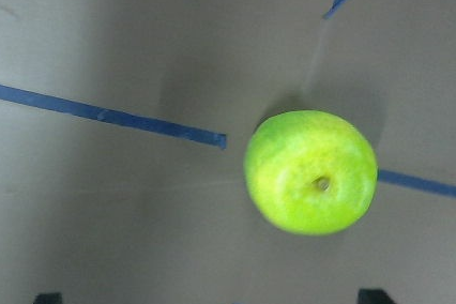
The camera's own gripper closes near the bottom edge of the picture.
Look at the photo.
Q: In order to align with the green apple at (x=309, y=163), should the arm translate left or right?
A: right
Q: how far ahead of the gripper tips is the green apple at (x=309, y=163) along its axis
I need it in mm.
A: 166 millimetres
